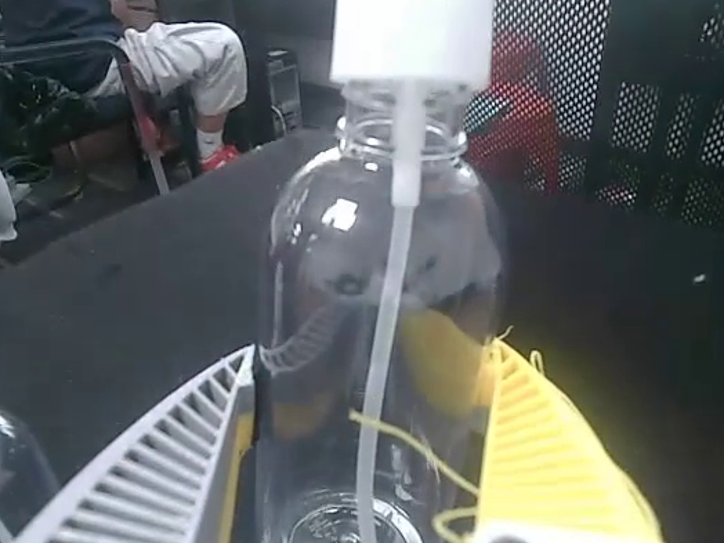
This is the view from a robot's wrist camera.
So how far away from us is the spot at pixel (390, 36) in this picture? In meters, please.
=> 0.095
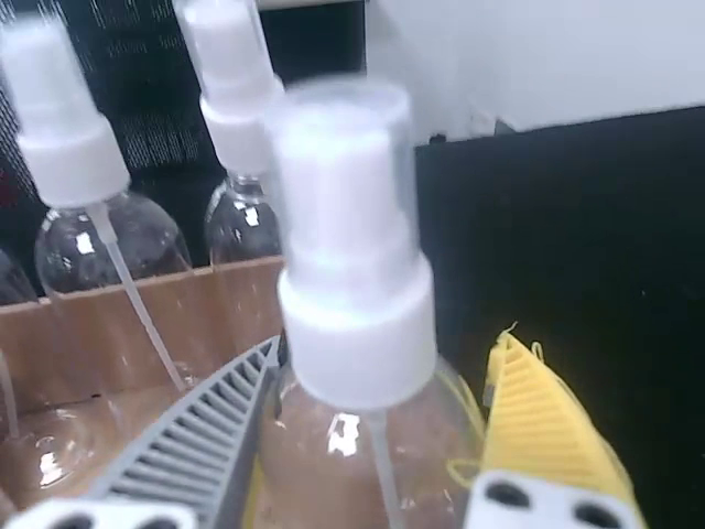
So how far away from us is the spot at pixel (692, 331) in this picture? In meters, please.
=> 0.240
